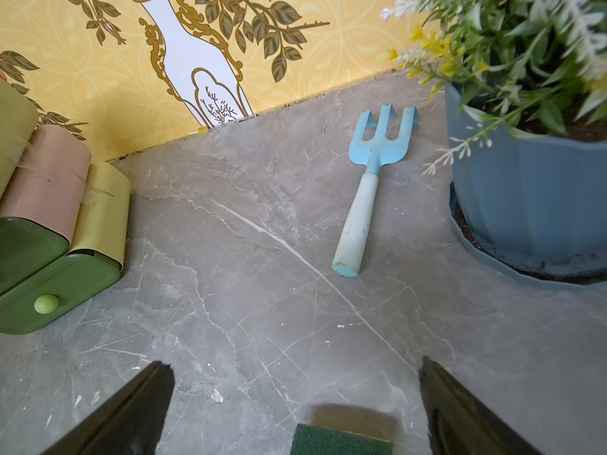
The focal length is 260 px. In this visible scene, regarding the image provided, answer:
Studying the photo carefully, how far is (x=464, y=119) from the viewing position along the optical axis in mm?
144

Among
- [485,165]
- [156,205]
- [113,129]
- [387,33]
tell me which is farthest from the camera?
[113,129]

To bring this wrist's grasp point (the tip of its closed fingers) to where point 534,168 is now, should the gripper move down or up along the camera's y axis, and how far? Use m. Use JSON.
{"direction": "up", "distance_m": 0.078}

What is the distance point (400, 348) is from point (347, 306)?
5.2cm

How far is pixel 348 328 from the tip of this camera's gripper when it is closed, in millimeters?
147

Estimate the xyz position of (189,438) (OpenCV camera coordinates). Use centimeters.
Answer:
(-10.5, 18.0, 22.6)

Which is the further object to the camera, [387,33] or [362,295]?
[387,33]

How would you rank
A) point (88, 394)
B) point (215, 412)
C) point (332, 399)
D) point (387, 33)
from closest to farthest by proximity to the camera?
point (332, 399) → point (215, 412) → point (88, 394) → point (387, 33)

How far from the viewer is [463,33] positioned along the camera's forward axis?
0.13m

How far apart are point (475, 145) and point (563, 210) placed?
0.06 metres

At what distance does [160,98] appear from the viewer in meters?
0.49

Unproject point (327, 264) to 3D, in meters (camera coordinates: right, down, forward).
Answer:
(0.024, 0.036, 0.269)

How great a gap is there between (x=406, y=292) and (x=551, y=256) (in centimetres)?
10.2

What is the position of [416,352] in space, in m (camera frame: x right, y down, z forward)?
(0.088, 0.092, 0.206)

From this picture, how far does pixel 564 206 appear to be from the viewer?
14.4 centimetres

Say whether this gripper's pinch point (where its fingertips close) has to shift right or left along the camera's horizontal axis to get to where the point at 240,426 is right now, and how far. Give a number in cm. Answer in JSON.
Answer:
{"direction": "left", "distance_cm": 5.0}

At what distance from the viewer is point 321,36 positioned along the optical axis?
0.40 meters

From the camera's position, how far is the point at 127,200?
43.8 centimetres

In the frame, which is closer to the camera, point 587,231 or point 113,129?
point 587,231

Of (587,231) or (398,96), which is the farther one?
(398,96)

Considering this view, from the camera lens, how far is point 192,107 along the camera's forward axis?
0.50m

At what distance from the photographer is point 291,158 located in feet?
1.23

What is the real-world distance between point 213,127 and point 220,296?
1.231 ft

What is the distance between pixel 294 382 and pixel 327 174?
0.734ft

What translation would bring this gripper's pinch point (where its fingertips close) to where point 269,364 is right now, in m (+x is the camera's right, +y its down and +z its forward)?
(-0.027, 0.068, 0.142)

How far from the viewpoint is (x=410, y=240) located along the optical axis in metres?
0.25

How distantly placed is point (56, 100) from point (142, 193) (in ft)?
0.93
